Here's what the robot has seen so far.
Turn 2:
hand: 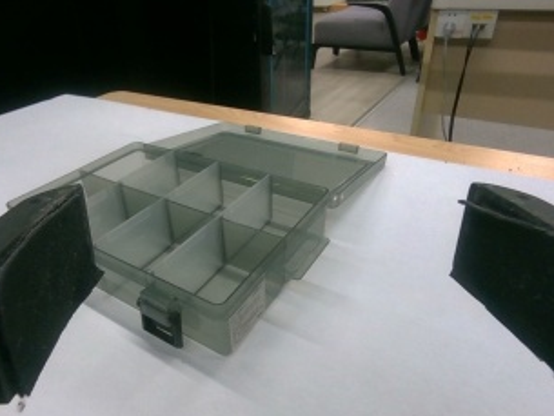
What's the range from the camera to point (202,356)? 8.3 inches
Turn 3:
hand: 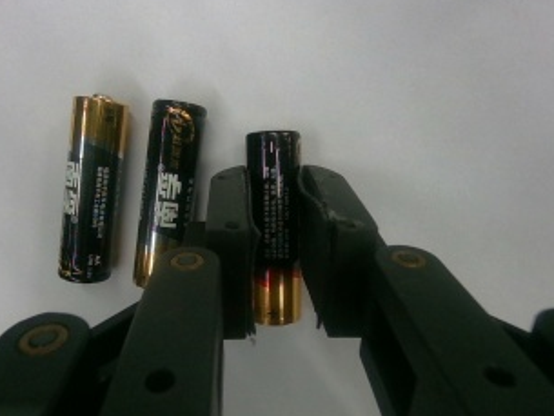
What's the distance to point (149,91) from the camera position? 4.3 inches
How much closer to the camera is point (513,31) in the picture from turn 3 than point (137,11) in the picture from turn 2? 39.3 inches
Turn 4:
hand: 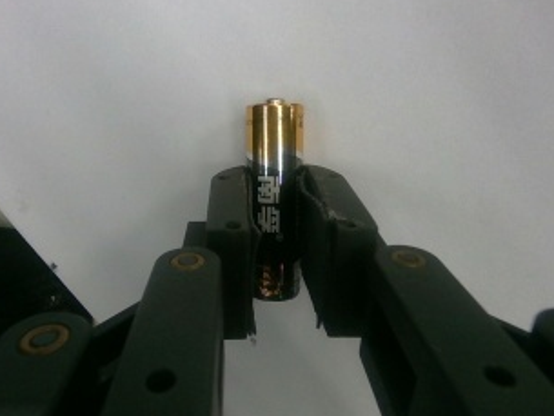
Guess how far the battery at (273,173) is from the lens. 3.6 inches
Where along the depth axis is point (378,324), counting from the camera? 2.9 inches
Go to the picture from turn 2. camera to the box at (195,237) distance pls 9.3 inches
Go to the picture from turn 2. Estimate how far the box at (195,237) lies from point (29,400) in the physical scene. 4.7 inches
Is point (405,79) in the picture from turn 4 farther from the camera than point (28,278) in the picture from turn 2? yes
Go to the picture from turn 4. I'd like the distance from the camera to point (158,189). 4.3 inches
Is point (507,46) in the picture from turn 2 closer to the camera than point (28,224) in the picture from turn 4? no
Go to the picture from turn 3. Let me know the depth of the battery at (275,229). 3.7 inches
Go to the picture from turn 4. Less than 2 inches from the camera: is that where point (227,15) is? no
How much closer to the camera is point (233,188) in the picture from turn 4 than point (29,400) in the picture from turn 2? 3.9 inches
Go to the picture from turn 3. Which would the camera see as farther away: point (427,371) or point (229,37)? point (229,37)
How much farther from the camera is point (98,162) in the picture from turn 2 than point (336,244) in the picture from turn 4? 9.9 inches
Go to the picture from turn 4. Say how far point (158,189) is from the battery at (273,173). 1.5 inches
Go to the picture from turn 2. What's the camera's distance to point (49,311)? 2.7 inches
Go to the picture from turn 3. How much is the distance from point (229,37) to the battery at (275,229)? 2.2 inches
